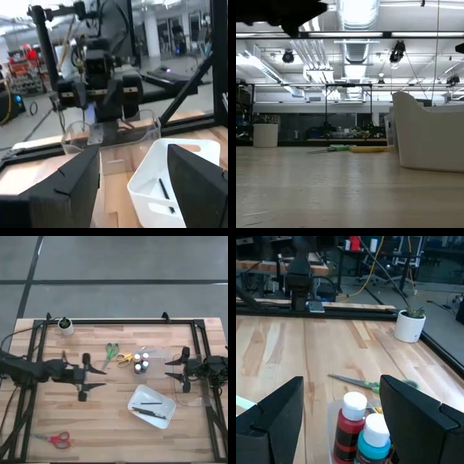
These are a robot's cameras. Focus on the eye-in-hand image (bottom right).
> From the wrist camera view, is the teal bottle at (373, 441) on the gripper's left side? (yes/no)
no
> How far do you have to raise or lower the gripper, in its own frame, to point straight at the red bottle at (345, 426) (centimeters)? A rough figure will do.
down by 11 cm
> How much does the wrist need to advance for the fingertips to be even with the teal bottle at (373, 441) (centimeters)? A rough figure will do.
approx. 8 cm
> Give the vertical distance between the gripper's pointing direction and the teal bottle at (373, 441) in the hand-mounted camera view. Use centimeters. A rough figure will do.
down by 11 cm
